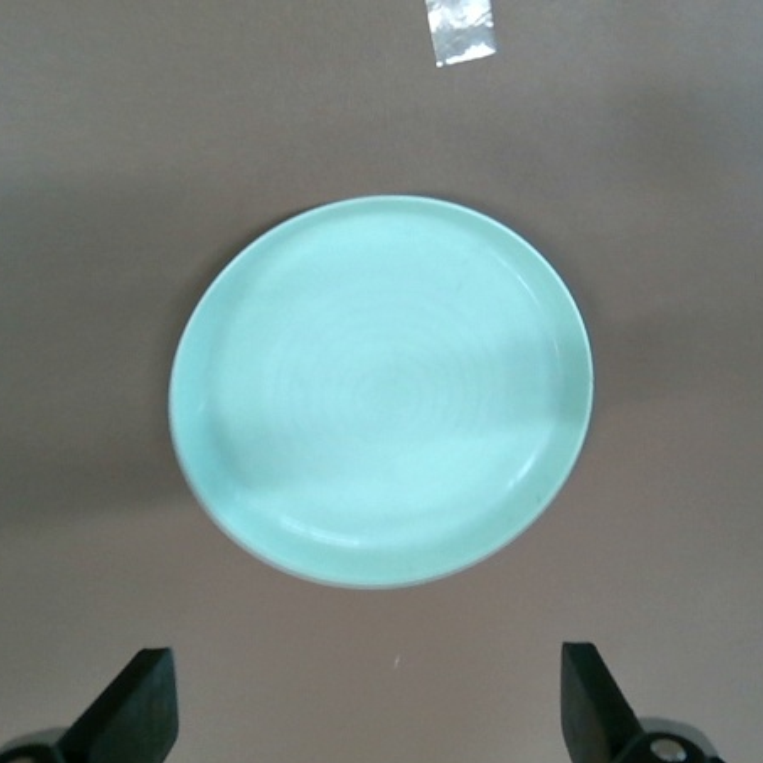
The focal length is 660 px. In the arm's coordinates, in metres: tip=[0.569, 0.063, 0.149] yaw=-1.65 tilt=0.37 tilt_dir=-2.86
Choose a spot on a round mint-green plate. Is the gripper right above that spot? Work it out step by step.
Round mint-green plate: pixel (379, 396)
Spot straight below the gripper: (343, 410)
Error right in the image ≈ 0.017 m
Error up in the image ≈ 0.005 m
Image right, in the arm's axes = (cos(yaw), sin(yaw)) = (cos(-1.65), sin(-1.65)) = (-0.079, -0.997)
Image up, in the arm's axes = (-sin(yaw), cos(yaw)) = (0.997, -0.079)
Move = error right × image right + error up × image up = 0.017 × (-0.079, -0.997) + 0.005 × (0.997, -0.079) = (0.004, -0.017) m
Goal = tip + move = (0.569, 0.063) + (0.004, -0.017) = (0.573, 0.046) m
Distance to move = √(0.004² + (-0.017)²) = 0.017 m
Lined up (within 0.02 m)? 0.017 < 0.02, so yes
